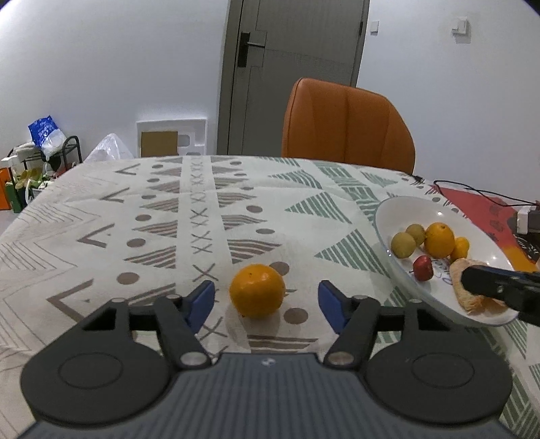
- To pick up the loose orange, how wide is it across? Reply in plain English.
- That'd be about 3.9 centimeters.
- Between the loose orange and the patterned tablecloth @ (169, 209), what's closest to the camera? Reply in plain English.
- Going with the loose orange.
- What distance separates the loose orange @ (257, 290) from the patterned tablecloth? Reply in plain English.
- approx 16.1 centimeters
